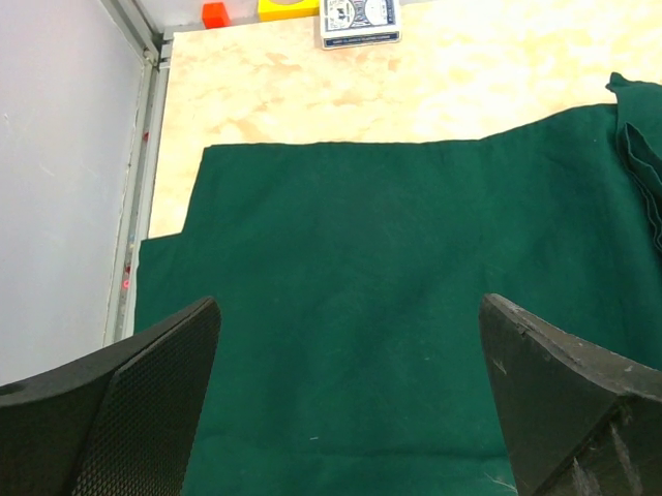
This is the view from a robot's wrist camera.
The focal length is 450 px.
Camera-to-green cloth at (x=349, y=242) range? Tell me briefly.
Approximately 410 mm.

